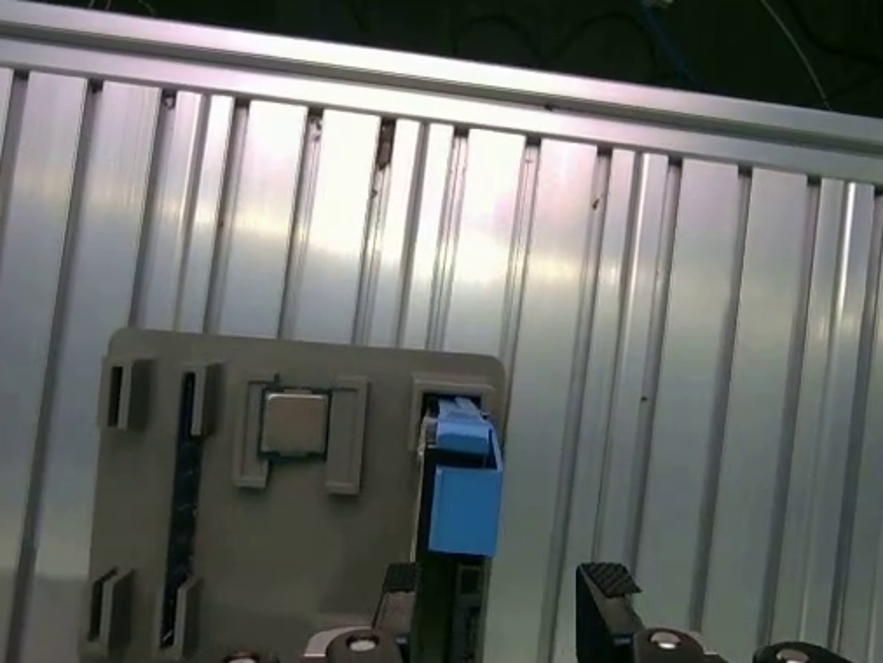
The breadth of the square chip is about 32 millimeters.
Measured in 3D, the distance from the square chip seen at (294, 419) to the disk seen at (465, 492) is 164 millimeters.
